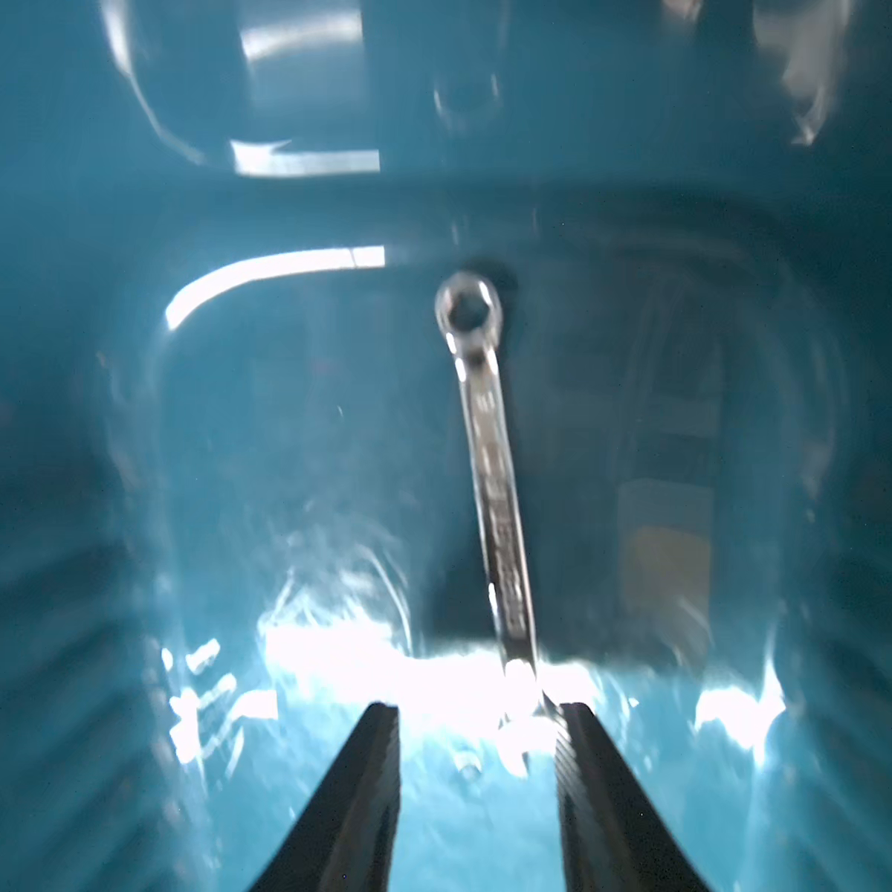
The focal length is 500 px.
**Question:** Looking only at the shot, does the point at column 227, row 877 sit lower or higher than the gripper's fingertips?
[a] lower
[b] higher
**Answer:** a

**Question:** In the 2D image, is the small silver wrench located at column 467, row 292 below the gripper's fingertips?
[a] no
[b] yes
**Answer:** a

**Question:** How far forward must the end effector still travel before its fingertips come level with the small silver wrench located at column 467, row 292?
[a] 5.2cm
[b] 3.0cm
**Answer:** b

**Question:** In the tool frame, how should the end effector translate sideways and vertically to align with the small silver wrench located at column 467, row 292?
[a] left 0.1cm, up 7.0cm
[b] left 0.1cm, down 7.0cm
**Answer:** a

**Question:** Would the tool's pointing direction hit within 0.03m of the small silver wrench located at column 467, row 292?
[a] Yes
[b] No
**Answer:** b

